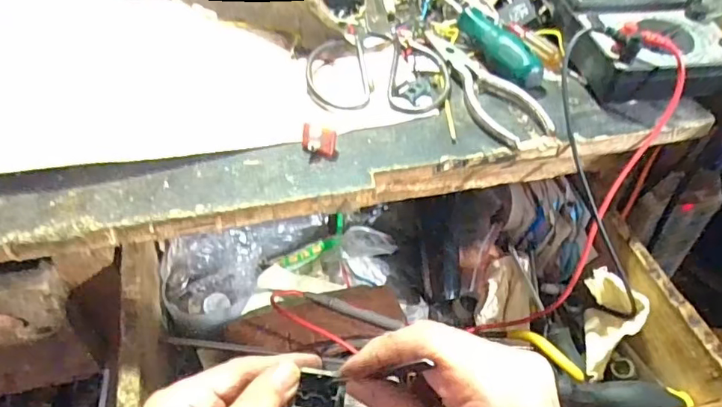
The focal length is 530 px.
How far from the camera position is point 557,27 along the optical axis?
44.6 centimetres

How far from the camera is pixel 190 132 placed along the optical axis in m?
0.374

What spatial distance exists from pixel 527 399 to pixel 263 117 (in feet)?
0.861

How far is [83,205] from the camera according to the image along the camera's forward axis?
323 millimetres

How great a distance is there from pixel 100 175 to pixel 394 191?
21.0cm

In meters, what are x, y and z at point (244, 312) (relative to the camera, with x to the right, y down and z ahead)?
(-0.097, 0.091, 0.443)

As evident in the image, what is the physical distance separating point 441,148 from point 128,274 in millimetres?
246

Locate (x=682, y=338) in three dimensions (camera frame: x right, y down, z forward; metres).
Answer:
(0.230, 0.097, 0.381)

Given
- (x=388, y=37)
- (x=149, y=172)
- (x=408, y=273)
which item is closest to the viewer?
(x=149, y=172)

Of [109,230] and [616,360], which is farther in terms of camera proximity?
[616,360]

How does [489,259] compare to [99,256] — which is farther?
[489,259]

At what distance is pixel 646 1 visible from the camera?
0.424m

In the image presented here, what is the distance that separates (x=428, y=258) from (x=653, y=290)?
0.584 ft

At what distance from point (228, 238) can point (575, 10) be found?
0.339 meters

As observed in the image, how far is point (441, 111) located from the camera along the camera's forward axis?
15.68 inches

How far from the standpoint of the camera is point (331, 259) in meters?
0.483

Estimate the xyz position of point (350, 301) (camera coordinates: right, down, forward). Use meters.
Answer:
(-0.009, 0.084, 0.460)

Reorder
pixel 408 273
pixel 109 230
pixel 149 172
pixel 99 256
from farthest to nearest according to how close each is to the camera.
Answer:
pixel 408 273
pixel 99 256
pixel 149 172
pixel 109 230

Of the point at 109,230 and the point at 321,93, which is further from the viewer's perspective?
the point at 321,93

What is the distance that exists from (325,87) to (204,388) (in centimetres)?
23.3

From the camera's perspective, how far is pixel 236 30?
0.472m

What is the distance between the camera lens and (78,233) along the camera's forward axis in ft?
1.023

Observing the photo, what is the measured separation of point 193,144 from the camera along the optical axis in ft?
1.202
